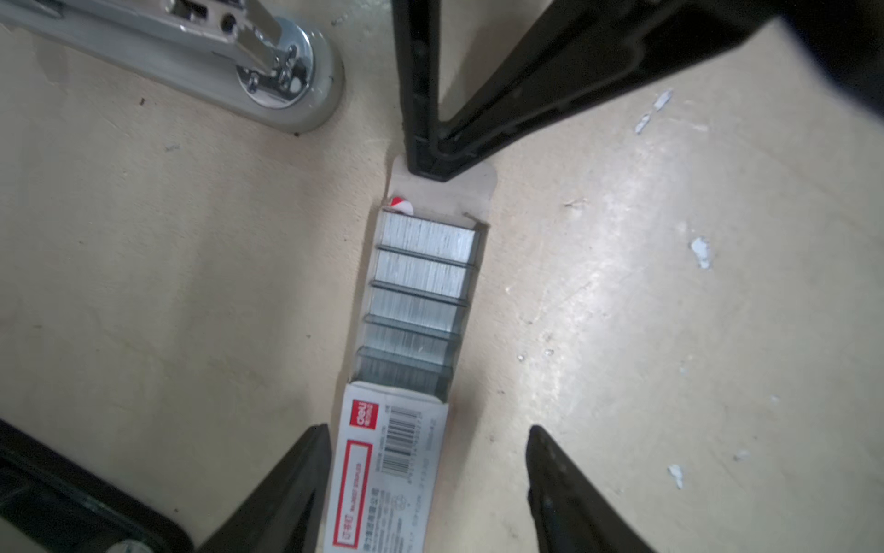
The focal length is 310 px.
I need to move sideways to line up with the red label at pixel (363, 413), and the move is 2 cm to the left.
